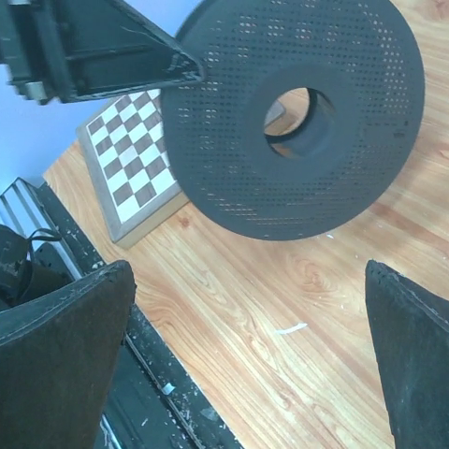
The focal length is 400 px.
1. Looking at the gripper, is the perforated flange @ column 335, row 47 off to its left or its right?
right
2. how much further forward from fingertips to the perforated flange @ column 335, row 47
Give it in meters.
~0.178 m
